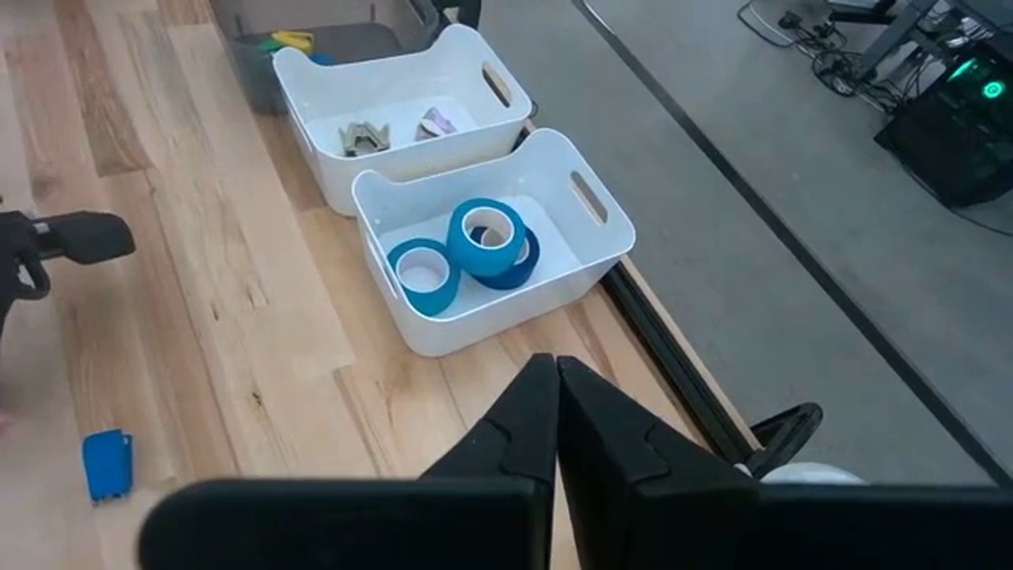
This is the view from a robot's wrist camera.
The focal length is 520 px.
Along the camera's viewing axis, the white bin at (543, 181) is 479mm out.
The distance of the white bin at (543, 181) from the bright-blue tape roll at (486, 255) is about 117mm.
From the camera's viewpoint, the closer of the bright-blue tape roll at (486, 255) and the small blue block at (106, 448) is the small blue block.
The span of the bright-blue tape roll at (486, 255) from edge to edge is 59mm.
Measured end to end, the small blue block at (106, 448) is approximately 39mm.
